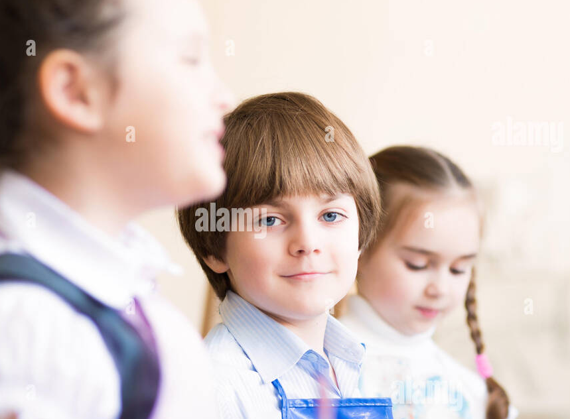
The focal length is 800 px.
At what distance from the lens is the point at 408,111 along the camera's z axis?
1804 mm

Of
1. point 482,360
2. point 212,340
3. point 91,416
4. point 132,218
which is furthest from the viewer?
point 482,360

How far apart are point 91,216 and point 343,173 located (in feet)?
1.25

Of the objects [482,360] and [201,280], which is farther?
[201,280]

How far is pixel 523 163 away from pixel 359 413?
1652 mm

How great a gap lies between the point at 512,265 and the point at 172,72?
6.57 ft

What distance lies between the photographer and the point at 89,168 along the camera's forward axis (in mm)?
610

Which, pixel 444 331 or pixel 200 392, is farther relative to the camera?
pixel 444 331

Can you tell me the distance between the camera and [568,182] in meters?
2.42

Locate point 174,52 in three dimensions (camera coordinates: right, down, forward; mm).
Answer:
(-86, -122, 625)

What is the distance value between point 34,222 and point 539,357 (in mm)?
2135

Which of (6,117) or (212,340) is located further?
(212,340)

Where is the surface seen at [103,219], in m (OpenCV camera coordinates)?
(-0.14, 0.01, 0.62)

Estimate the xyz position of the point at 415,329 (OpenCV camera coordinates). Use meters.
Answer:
(0.19, 0.17, 1.16)

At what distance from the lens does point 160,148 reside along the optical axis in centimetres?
62

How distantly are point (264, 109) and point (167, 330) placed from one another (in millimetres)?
389

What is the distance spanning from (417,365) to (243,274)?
1.27ft

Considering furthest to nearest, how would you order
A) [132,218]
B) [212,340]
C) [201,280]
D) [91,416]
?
[201,280], [212,340], [132,218], [91,416]

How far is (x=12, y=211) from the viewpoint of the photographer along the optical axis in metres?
0.58

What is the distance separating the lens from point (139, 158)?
61cm

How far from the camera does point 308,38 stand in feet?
4.60

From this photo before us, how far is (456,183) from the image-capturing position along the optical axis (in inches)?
47.6

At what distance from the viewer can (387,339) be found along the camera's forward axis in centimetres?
115
